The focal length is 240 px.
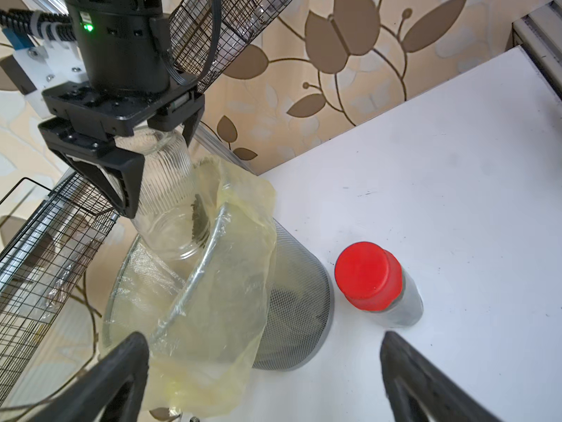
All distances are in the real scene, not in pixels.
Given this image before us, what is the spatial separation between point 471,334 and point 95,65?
439mm

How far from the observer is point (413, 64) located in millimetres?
535

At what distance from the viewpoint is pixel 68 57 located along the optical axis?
180 mm

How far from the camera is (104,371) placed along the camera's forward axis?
0.221 ft

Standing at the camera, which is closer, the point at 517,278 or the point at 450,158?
the point at 517,278

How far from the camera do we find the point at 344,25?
1.619ft

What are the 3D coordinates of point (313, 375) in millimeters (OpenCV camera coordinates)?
(50, 244, 379)

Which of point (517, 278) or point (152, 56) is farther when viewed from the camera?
point (517, 278)

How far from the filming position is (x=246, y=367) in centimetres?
25.6

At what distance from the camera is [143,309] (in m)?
0.350

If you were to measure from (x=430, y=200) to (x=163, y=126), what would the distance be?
399 millimetres

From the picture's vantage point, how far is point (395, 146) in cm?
49.3

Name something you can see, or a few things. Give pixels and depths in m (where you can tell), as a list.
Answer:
- red-lidded jar [371, 277]: 0.263 m
- clear ribbed jar [168, 190]

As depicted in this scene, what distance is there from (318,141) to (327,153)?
0.131 meters

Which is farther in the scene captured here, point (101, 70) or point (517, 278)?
point (517, 278)

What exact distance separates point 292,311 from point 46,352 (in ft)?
1.485

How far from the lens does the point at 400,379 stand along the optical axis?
85 mm

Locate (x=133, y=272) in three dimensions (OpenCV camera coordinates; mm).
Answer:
(-248, 96, 377)
